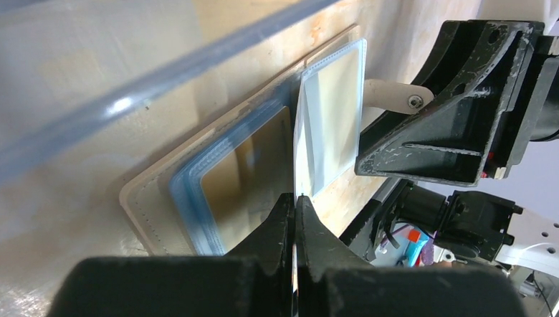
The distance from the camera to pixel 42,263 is 87 millimetres.
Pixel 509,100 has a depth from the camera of 176 millimetres.
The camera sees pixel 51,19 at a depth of 71 millimetres.
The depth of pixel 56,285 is 92 millimetres.
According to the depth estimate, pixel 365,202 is 348 millimetres from the camera.
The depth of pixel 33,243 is 83 millimetres.
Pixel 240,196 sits 138 millimetres from the camera.
